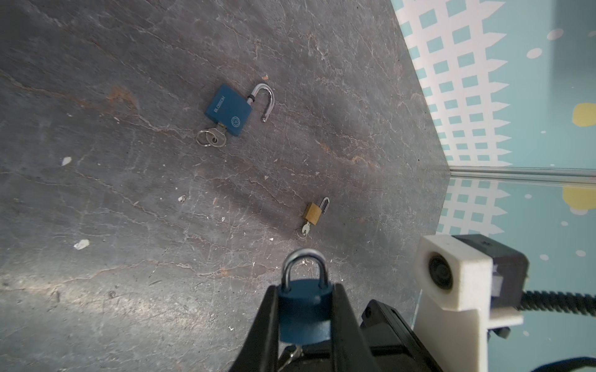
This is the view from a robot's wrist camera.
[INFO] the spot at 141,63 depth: 175mm
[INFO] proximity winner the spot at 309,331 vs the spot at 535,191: The spot at 309,331
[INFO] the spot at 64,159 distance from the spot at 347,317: 213mm
